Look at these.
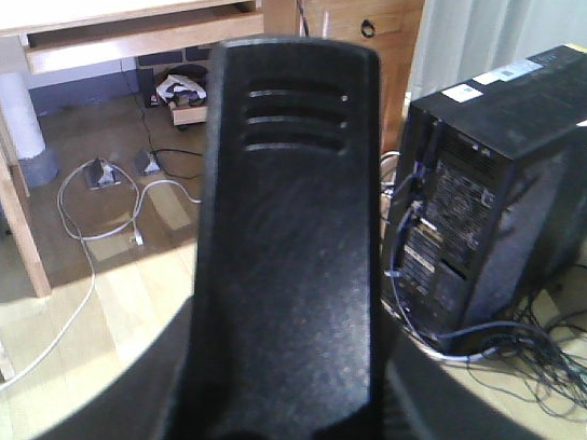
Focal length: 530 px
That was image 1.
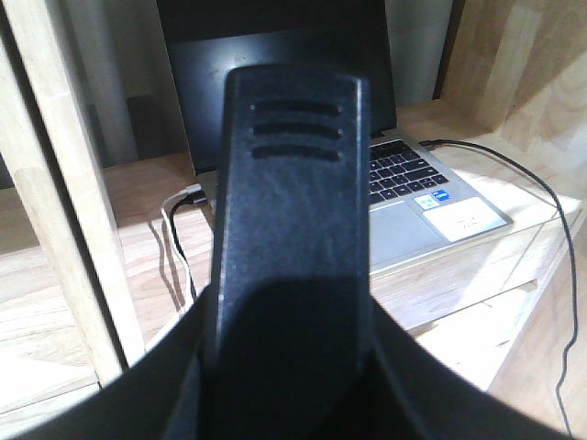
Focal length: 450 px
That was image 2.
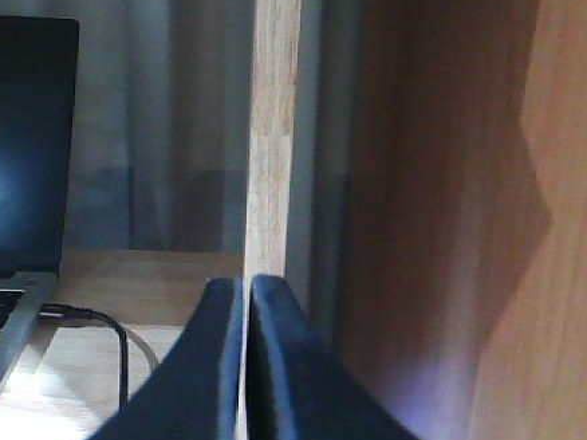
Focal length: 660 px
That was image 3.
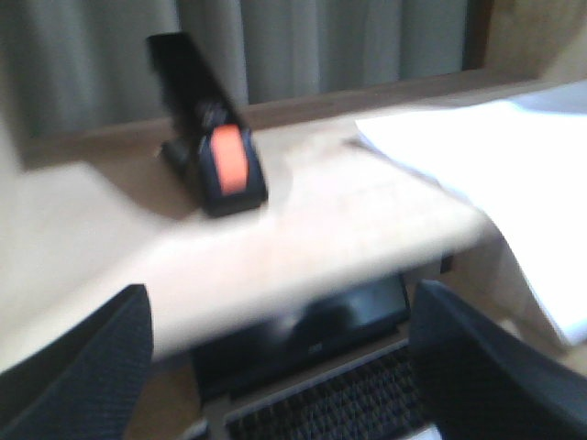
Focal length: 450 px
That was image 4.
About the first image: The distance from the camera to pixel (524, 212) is 43.7 inches.
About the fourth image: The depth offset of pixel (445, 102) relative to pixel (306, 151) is 4.1 inches.
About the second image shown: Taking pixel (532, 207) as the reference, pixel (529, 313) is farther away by 7.0 inches.
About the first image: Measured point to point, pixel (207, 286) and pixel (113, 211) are 66.1 inches apart.
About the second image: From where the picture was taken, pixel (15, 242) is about 19.2 inches away.
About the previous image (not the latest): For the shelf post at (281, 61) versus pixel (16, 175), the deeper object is pixel (16, 175).
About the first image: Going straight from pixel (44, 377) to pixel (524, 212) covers 43.9 inches.
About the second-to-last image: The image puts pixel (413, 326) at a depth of 21.5 inches.
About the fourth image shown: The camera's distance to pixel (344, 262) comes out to 9.4 inches.
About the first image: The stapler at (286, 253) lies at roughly 3.7 inches from the camera.
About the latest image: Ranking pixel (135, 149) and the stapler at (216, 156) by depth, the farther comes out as pixel (135, 149).
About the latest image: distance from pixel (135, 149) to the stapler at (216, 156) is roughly 6.3 inches
